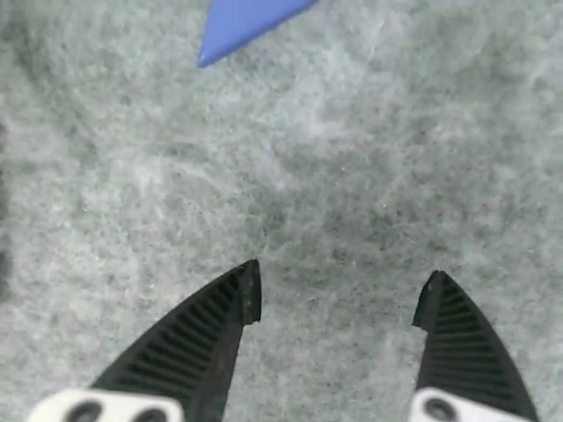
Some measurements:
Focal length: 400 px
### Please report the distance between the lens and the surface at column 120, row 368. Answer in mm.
Roughly 83 millimetres

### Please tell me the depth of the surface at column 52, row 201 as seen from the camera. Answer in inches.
Roughly 4.7 inches

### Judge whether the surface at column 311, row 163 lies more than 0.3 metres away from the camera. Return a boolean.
False

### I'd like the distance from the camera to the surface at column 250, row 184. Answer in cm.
Roughly 12.2 centimetres

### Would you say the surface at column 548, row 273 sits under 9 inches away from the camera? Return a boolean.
True

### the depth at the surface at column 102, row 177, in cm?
Roughly 12.0 centimetres

